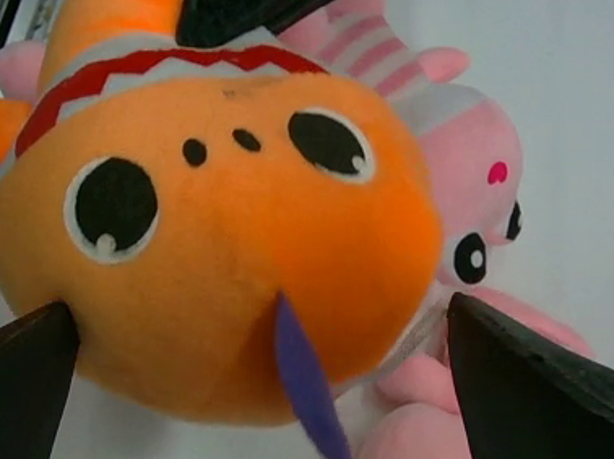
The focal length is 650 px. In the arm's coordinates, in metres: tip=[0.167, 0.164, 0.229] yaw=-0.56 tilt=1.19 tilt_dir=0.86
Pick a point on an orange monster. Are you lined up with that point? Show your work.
Orange monster: pixel (226, 214)
Going straight down, the gripper lands at: (260, 314)
Gap right in the picture ≈ -0.013 m
Gap up in the picture ≈ 0.018 m
Picture right, in the arm's axes = (cos(yaw), sin(yaw)) = (cos(-0.56), sin(-0.56)) = (0.847, -0.531)
Picture up, in the arm's axes = (-sin(yaw), cos(yaw)) = (0.531, 0.847)
Move = gap right × picture right + gap up × picture up = -0.013 × (0.847, -0.531) + 0.018 × (0.531, 0.847) = (-0.001, 0.022) m
Goal = tip + move = (0.167, 0.164) + (-0.001, 0.022) = (0.166, 0.186) m
Distance to move = √((-0.001)² + 0.022²) = 0.022 m
Lined up (within 0.02 m)? 0.022 ≥ 0.02, so no
